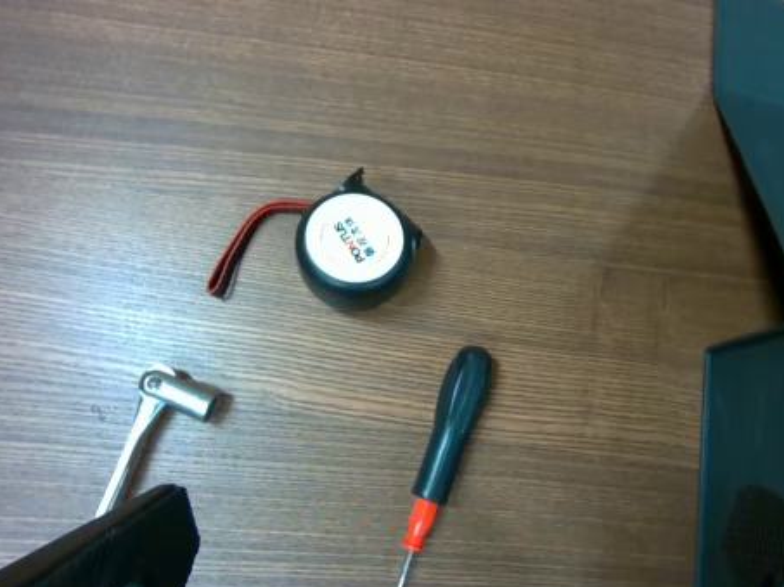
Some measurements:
1. how far ahead along the gripper direction is the round black tape measure at pixel 357,241
(Unit: metres) Round it.
~0.17 meters.
2. how far ahead along the gripper direction is the screwdriver at pixel 466,387
(Unit: metres) Round it.
~0.15 meters.
3. How far left/right must the TCP travel to sit in line with the round black tape measure at pixel 357,241 in metres? Round it.
0.05 meters to the left.
